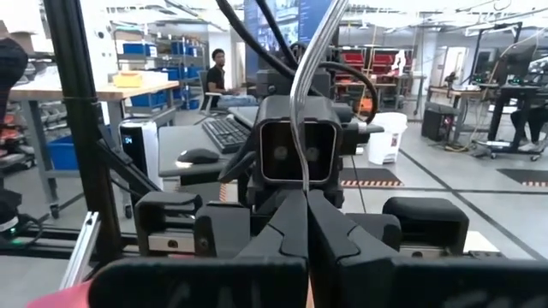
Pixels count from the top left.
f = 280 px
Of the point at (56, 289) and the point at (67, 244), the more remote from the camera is the point at (67, 244).
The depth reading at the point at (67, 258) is 21.0 in.
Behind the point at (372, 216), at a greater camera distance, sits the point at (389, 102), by 212.4 in.
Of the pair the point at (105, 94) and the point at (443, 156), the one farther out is the point at (443, 156).
